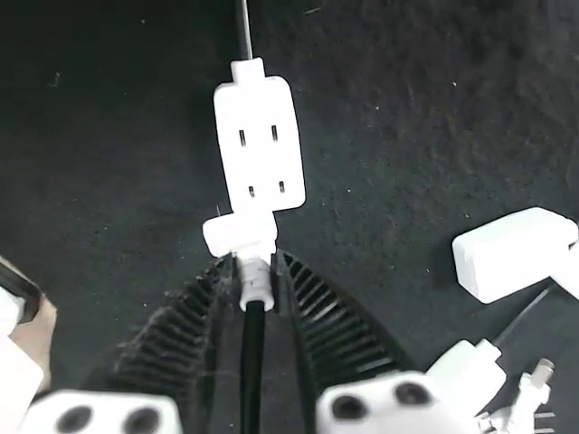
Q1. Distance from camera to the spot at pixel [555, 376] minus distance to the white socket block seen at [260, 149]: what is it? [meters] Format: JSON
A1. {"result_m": 0.104}

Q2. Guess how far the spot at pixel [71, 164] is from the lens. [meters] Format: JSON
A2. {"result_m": 0.163}

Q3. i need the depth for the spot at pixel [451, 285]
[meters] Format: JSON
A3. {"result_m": 0.214}

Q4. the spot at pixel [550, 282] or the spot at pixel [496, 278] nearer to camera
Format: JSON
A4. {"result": "spot at pixel [496, 278]"}

